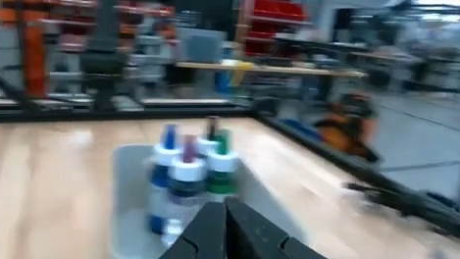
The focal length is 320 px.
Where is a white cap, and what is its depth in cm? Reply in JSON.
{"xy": [185, 172], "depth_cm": 28.5}
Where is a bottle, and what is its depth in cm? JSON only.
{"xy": [223, 157], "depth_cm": 30.1}
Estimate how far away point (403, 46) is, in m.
4.567
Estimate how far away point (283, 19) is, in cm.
429.8
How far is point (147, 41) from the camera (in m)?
2.111
